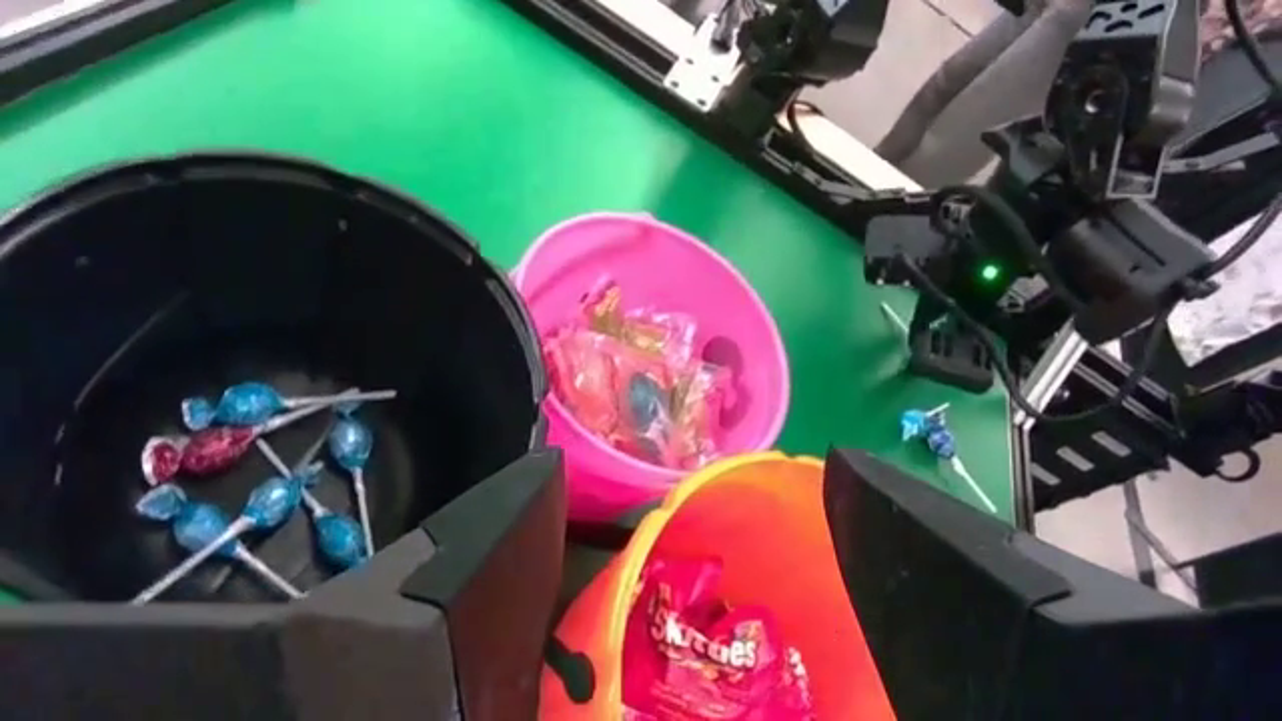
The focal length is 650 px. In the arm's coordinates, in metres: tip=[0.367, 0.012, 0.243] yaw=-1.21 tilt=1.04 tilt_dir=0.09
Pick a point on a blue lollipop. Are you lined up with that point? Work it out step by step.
Blue lollipop: at (251, 401)
Spot straight below the gripper: (446, 703)
Offset right in the image ≈ -0.117 m
Offset up in the image ≈ 0.120 m
Image right, in the arm's axes = (cos(yaw), sin(yaw)) = (cos(-1.21), sin(-1.21)) = (0.353, -0.936)
Image up, in the arm's axes = (-sin(yaw), cos(yaw)) = (0.936, 0.353)
Move = offset right · image right + offset up · image up = -0.117 · (0.353, -0.936) + 0.120 · (0.936, 0.353) = (0.071, 0.152) m
New position = tip + move = (0.367, 0.012) + (0.071, 0.152) = (0.438, 0.164) m
Distance to move = √(0.071² + 0.152²) = 0.168 m
Lined up (within 0.02 m)? 0.168 ≥ 0.02, so no
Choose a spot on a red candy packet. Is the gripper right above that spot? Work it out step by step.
Red candy packet: at (710, 661)
Spot straight below the gripper: (446, 703)
Offset right in the image ≈ 0.098 m
Offset up in the image ≈ 0.013 m
Image right, in the arm's axes = (cos(yaw), sin(yaw)) = (cos(-1.21), sin(-1.21)) = (0.353, -0.936)
Image up, in the arm's axes = (-sin(yaw), cos(yaw)) = (0.936, 0.353)
Move = offset right · image right + offset up · image up = 0.098 · (0.353, -0.936) + 0.013 · (0.936, 0.353) = (0.047, -0.087) m
New position = tip + move = (0.367, 0.012) + (0.047, -0.087) = (0.414, -0.075) m
Distance to move = √(0.047² + (-0.087)²) = 0.099 m
Lined up (within 0.02 m)? 0.099 ≥ 0.02, so no
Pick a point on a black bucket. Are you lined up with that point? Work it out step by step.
Black bucket: at (211, 271)
Spot straight below the gripper: (446, 703)
Offset right in the image ≈ -0.136 m
Offset up in the image ≈ 0.141 m
Image right, in the arm's axes = (cos(yaw), sin(yaw)) = (cos(-1.21), sin(-1.21)) = (0.353, -0.936)
Image up, in the arm's axes = (-sin(yaw), cos(yaw)) = (0.936, 0.353)
Move = offset right · image right + offset up · image up = -0.136 · (0.353, -0.936) + 0.141 · (0.936, 0.353) = (0.084, 0.177) m
New position = tip + move = (0.367, 0.012) + (0.084, 0.177) = (0.451, 0.189) m
Distance to move = √(0.084² + 0.177²) = 0.196 m
Lined up (within 0.02 m)? 0.196 ≥ 0.02, so no
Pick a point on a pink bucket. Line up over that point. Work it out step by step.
Pink bucket: at (674, 277)
Spot straight below the gripper: (446, 703)
Offset right in the image ≈ 0.073 m
Offset up in the image ≈ 0.208 m
Image right, in the arm's axes = (cos(yaw), sin(yaw)) = (cos(-1.21), sin(-1.21)) = (0.353, -0.936)
Image up, in the arm's axes = (-sin(yaw), cos(yaw)) = (0.936, 0.353)
Move = offset right · image right + offset up · image up = 0.073 · (0.353, -0.936) + 0.208 · (0.936, 0.353) = (0.220, 0.005) m
New position = tip + move = (0.367, 0.012) + (0.220, 0.005) = (0.587, 0.017) m
Distance to move = √(0.220² + 0.005²) = 0.220 m
Lined up to begin with (within 0.02 m)? 0.220 ≥ 0.02, so no
